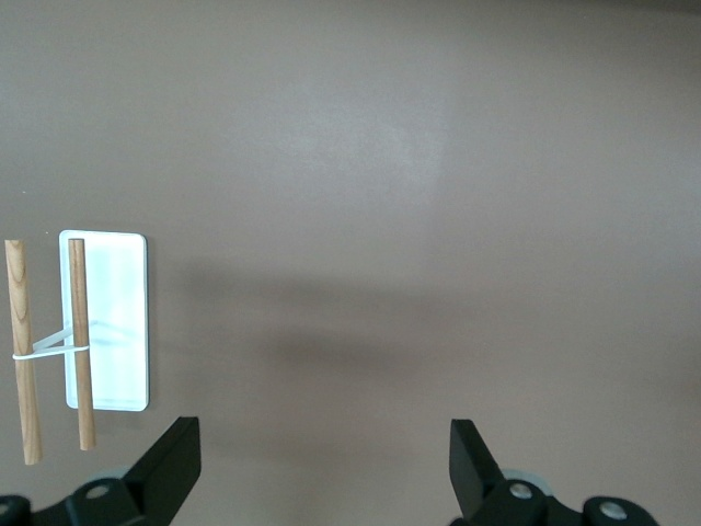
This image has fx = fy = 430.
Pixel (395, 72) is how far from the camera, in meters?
about 0.514 metres
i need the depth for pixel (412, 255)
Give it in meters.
about 0.551 metres
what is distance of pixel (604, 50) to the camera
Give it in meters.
about 0.514 metres
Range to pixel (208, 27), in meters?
about 0.501 metres
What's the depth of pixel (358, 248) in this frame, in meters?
about 0.548 metres
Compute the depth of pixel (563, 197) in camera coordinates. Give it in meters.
about 0.542 metres
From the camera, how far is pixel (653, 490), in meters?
about 0.613 metres
